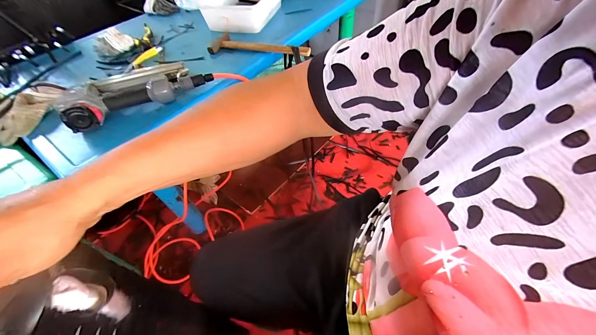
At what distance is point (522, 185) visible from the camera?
148mm

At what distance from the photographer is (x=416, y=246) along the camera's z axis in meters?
0.206

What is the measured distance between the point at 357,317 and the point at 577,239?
217 mm

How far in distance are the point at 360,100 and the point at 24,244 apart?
0.249 meters

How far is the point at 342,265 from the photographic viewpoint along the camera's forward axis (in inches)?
14.61

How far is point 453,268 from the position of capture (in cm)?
17.8

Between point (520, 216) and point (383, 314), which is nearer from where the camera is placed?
point (520, 216)

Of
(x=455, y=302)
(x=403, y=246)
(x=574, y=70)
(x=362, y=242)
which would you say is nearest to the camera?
(x=574, y=70)

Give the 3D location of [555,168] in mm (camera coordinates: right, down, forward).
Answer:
(139, 1, 137)

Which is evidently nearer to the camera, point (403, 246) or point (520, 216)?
point (520, 216)

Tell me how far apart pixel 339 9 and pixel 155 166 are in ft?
2.656

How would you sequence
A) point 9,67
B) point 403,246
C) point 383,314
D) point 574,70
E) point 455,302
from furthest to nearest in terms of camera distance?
1. point 9,67
2. point 383,314
3. point 403,246
4. point 455,302
5. point 574,70

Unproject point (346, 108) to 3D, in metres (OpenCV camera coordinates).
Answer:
(0.043, -0.052, 0.221)

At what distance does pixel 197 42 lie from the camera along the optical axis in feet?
2.328

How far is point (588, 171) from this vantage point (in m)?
0.127

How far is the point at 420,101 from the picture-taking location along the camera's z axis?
19.9 centimetres

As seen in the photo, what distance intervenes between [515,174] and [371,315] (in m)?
0.194

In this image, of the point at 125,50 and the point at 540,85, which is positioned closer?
the point at 540,85

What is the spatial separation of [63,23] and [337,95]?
6.209 ft

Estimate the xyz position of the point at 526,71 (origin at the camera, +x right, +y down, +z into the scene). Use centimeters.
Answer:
(13.2, -5.5, 14.6)

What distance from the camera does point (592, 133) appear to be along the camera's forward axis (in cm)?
12.3

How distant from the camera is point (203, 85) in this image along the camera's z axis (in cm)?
55.1

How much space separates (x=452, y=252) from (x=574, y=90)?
4.55 inches
